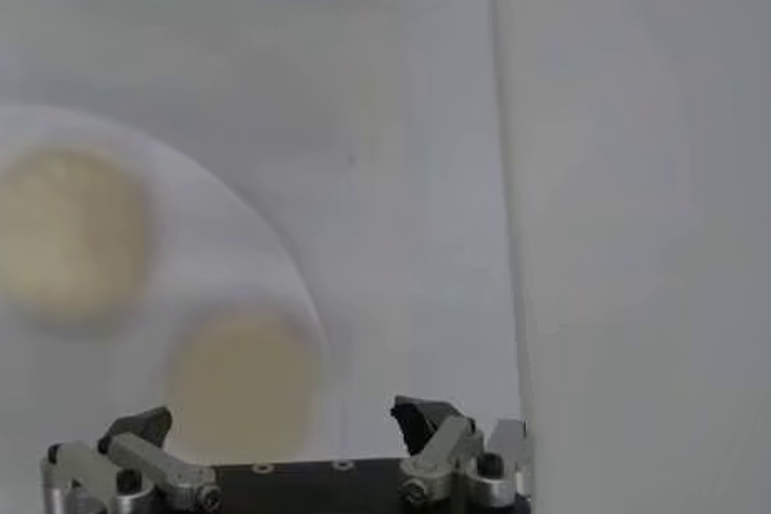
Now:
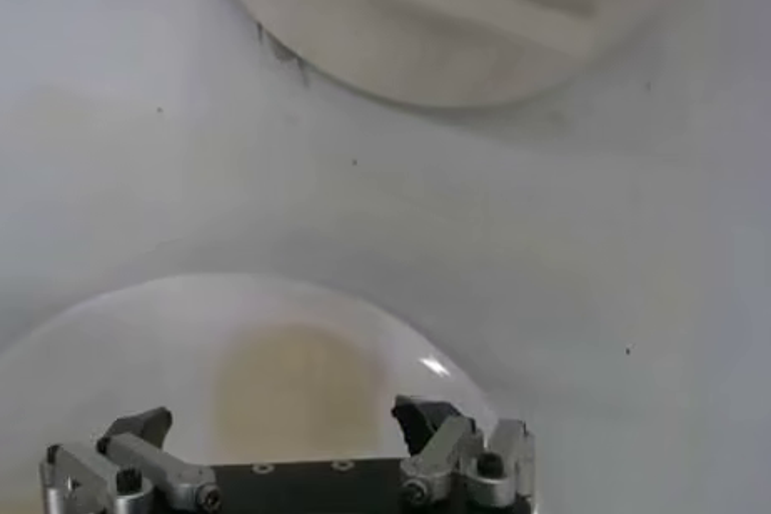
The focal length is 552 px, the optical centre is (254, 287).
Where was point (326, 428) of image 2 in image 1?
[113, 247]
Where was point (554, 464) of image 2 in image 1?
[315, 254]
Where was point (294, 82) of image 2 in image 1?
out of view
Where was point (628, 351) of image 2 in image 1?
[357, 157]
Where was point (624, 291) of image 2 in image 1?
[348, 109]
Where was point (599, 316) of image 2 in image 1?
[332, 130]
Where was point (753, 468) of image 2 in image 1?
[451, 235]
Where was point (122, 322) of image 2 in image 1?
out of view
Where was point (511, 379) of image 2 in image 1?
[271, 190]
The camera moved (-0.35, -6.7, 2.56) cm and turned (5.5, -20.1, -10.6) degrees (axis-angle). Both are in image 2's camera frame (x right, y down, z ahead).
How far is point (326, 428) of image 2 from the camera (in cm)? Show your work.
Match in image 1: (113, 247)
Lens distortion: small
Corrected for the turn = (113, 247) rotated by (-5.5, 20.1, 10.6) degrees = (314, 294)
Parallax in y = 294 - 428 = -134 px
Pixels from centre = 294 - 287 = 7 px
Depth = (focal length * move down - pixels from centre * move ahead) / parallax = (552 * (-6.7) - 7 * 2.56) / (-134) = (-3698.4 - 17.92) / (-134) = -3716.32 / (-134) = 27.7 cm
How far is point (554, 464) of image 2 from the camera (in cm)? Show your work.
Match in image 1: (315, 254)
Lens distortion: small
Corrected for the turn = (315, 254) rotated by (-5.5, 20.1, 10.6) degrees = (528, 339)
Parallax in y = 339 - 464 = -125 px
Pixels from centre = 339 - 287 = 52 px
Depth = (focal length * move down - pixels from centre * move ahead) / parallax = (552 * (-6.7) - 52 * 2.56) / (-125) = (-3698.4 - 133.12) / (-125) = -3831.52 / (-125) = 30.7 cm
